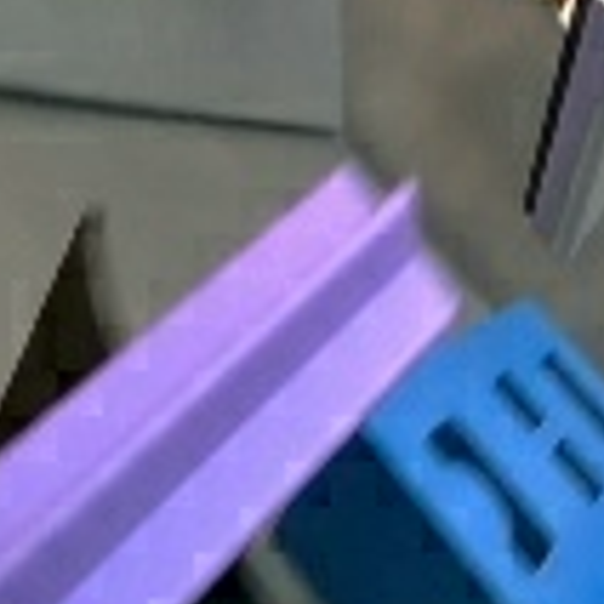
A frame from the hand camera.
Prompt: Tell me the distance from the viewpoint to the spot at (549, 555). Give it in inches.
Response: It's 12.8 in away.

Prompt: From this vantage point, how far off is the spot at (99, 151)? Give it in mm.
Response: I'd say 431 mm.

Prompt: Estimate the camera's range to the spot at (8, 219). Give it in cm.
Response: Its depth is about 35.1 cm.

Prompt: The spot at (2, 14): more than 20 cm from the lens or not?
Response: yes

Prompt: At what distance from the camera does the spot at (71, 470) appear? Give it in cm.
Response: It's 18.5 cm away.

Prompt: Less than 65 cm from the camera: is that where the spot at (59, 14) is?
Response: yes

